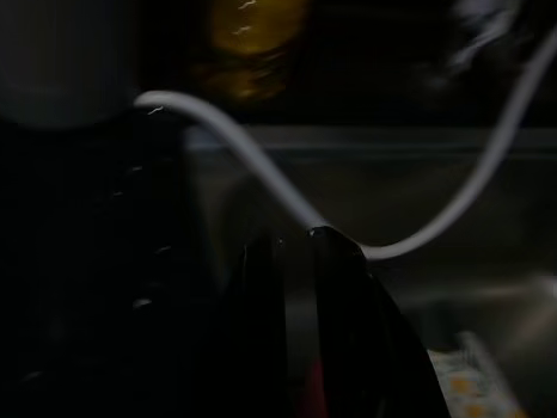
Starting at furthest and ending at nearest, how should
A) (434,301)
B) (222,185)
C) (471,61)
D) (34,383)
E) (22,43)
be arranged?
(434,301), (471,61), (222,185), (22,43), (34,383)

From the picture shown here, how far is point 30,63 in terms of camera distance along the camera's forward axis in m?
0.27

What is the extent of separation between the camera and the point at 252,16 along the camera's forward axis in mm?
353

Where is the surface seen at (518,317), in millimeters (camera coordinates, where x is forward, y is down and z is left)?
(574, 122, -271)

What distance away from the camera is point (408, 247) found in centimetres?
44.4

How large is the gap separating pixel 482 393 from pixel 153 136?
1.244 ft

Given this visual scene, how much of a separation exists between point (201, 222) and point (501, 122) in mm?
320

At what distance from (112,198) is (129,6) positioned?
0.11 meters

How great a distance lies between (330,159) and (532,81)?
187 mm

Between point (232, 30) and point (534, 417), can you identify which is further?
point (534, 417)

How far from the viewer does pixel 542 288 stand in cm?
60.3

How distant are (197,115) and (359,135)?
138 mm

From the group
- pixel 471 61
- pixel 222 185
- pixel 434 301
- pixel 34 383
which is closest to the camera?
pixel 34 383

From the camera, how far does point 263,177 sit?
1.193ft

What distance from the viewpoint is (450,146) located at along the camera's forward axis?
0.44 m

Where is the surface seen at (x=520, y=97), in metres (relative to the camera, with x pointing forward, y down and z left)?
(0.426, -0.097, -0.209)

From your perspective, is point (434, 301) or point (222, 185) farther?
point (434, 301)

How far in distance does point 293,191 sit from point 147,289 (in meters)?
0.17

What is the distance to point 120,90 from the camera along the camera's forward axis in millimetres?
300

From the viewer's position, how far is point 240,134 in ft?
1.17

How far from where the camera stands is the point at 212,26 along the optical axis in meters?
0.36

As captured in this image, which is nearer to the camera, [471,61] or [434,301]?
[471,61]

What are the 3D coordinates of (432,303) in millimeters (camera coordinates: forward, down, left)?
(543, 102, -166)
